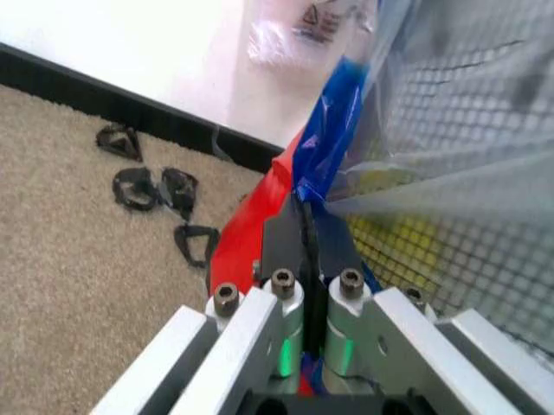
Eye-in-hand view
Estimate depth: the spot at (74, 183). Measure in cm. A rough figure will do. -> 37
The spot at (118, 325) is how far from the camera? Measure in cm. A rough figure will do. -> 31
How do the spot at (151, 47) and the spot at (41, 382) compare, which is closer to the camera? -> spot at (41, 382)
